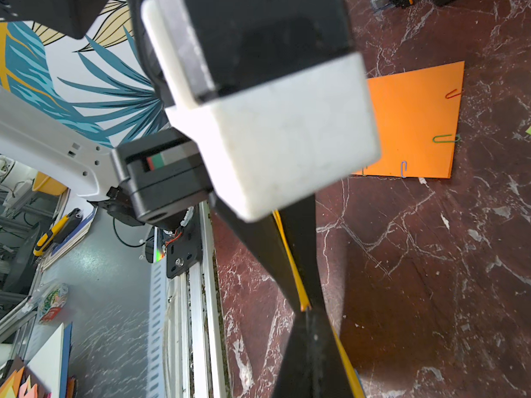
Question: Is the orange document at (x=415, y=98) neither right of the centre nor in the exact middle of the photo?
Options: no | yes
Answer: no

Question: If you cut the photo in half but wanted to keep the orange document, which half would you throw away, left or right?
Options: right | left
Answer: left

